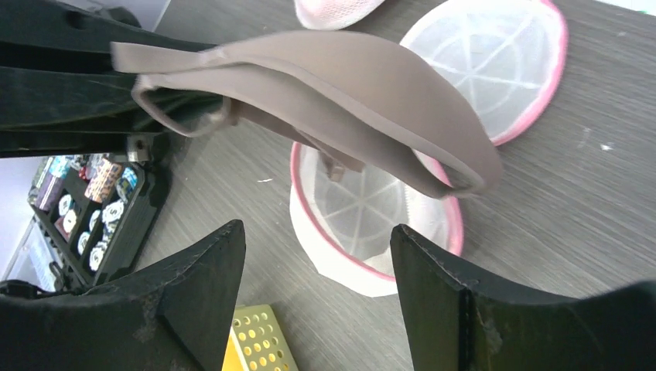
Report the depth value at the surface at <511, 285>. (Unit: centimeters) 8 cm
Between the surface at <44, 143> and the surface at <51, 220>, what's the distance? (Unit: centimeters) 60 cm
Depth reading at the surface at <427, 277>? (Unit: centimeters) 10 cm
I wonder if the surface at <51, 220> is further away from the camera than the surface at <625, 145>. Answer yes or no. Yes
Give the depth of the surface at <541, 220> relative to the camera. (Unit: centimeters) 29 cm
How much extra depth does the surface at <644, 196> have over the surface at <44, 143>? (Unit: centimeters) 11 cm
